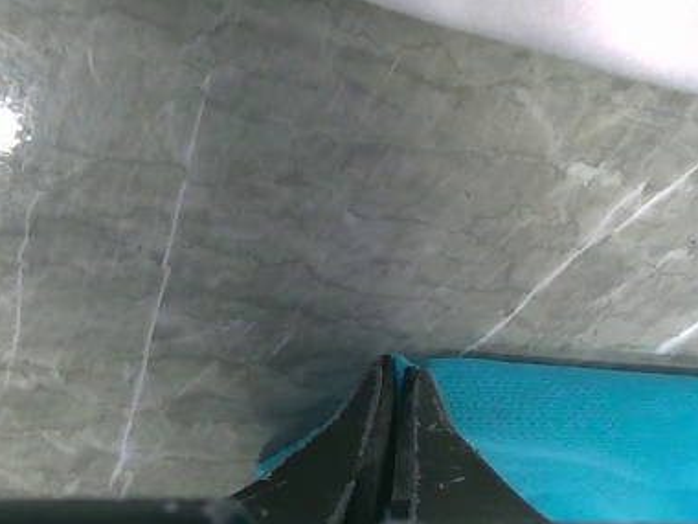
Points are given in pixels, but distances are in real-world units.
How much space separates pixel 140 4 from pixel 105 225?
0.037 m

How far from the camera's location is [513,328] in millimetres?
161

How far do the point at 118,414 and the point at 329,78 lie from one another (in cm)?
7.9

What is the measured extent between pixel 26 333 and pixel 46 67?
0.159ft

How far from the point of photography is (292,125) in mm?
128

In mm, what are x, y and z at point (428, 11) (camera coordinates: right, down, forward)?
(13, -39, 112)

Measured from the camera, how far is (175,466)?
158 mm

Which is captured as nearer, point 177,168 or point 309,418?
point 177,168

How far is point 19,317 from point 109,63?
0.159ft

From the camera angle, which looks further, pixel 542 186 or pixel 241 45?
pixel 542 186

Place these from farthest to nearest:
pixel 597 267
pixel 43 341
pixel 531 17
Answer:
pixel 597 267 → pixel 43 341 → pixel 531 17

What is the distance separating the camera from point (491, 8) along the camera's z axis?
11.2cm

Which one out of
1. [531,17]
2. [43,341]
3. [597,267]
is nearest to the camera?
[531,17]

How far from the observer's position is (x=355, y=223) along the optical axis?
5.49 inches

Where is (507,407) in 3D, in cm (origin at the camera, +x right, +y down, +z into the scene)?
(3.8, 3.5, 16.7)

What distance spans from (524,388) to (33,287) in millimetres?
105

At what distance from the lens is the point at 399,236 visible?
0.143 metres

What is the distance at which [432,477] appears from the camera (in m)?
0.086

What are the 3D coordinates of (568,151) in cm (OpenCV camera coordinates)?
(4.4, -2.2, 14.2)

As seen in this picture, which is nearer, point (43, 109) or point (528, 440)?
point (43, 109)

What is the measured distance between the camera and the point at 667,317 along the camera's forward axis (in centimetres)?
17.1

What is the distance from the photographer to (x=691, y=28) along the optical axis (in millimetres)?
117
